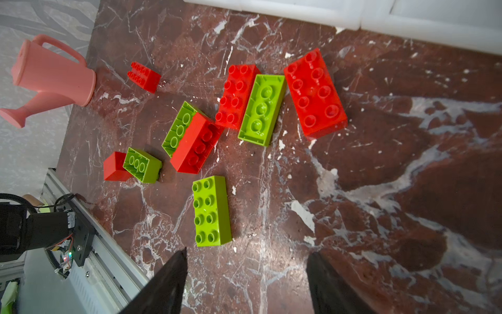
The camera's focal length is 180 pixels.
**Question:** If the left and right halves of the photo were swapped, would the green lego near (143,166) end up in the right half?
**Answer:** Yes.

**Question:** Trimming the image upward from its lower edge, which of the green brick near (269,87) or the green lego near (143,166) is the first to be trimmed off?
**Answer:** The green lego.

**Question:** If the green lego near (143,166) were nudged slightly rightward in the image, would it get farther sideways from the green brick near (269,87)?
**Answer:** No.

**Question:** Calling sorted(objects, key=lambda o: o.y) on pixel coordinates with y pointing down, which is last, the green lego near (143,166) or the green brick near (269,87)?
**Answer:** The green lego.

